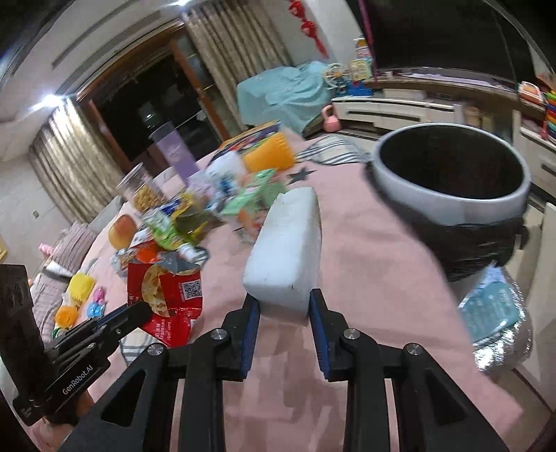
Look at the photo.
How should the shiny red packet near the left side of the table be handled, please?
Grip it gently to avoid tearing it
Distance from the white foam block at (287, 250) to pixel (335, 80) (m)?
1.98m
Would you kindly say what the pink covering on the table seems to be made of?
Fabric or cloth
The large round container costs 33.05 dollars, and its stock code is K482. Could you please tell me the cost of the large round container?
The large round container costs 33.05 dollars.
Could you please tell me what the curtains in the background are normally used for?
They are normally used to cover a window and block light or give privacy.
